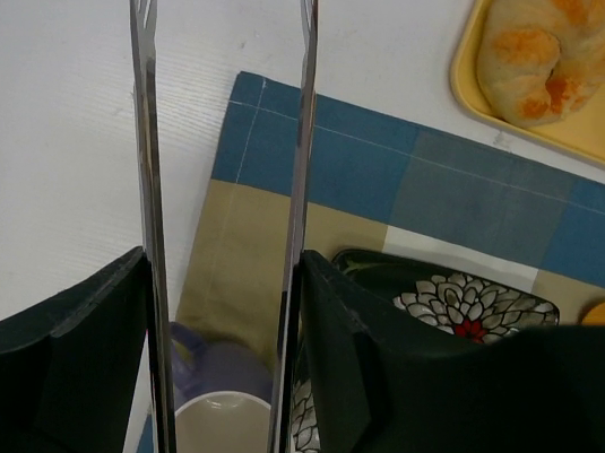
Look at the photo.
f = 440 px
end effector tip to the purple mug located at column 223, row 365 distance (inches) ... 6.5
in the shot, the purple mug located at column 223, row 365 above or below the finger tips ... below
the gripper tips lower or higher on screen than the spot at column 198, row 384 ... higher
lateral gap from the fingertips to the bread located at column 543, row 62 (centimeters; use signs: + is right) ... +20.9
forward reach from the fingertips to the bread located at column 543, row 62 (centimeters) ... 18.5
